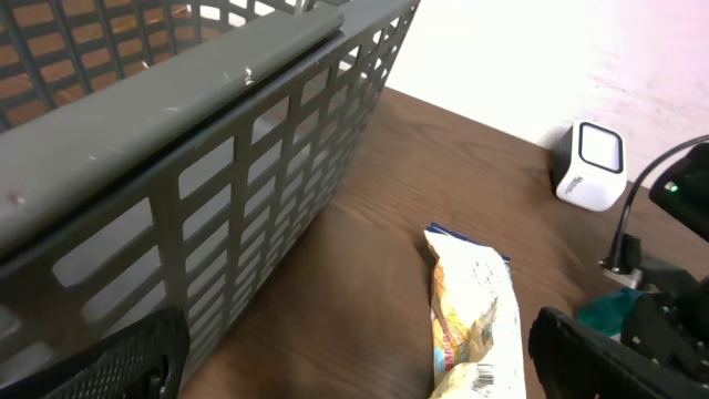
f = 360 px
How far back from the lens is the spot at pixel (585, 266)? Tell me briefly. Around 18.4 inches.
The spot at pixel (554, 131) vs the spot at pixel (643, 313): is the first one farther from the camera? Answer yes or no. yes
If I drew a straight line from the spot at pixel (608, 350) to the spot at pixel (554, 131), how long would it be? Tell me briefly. 25.8 inches or so.
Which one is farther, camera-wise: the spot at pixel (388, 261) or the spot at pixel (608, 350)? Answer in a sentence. The spot at pixel (388, 261) is further away.
